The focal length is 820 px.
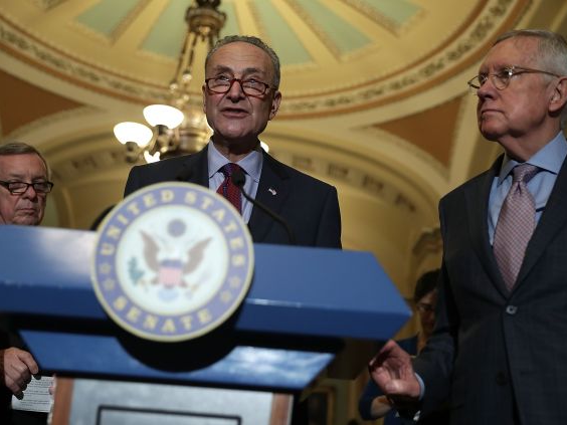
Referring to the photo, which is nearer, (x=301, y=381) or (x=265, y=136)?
(x=301, y=381)

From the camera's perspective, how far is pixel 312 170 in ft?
32.7

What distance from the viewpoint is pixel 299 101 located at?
9164mm

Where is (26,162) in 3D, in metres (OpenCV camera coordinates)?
(-0.84, -0.16, 2.68)

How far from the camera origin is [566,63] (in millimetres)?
1977

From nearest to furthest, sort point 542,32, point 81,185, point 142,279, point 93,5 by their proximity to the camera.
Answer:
point 142,279
point 542,32
point 93,5
point 81,185

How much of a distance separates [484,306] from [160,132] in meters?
4.65

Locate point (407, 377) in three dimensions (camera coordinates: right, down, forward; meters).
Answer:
(0.26, 0.34, 1.70)

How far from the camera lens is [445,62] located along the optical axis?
8.00 meters

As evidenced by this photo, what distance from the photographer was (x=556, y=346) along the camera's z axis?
5.35 ft

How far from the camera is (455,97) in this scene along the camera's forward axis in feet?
27.1

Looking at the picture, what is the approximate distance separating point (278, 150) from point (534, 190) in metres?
7.77

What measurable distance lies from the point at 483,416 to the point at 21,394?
116 cm

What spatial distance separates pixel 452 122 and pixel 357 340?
760 centimetres

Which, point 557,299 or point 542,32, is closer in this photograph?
point 557,299

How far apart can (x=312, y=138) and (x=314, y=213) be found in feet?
24.7

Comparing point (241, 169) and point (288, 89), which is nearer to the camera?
point (241, 169)

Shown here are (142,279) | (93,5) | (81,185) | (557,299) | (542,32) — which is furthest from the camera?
(81,185)

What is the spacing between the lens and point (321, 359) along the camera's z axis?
118cm

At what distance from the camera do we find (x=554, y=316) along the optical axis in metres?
1.66

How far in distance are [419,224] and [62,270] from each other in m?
9.21

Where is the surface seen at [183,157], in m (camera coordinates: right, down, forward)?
(-0.25, -0.14, 2.02)

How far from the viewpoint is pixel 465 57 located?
306 inches
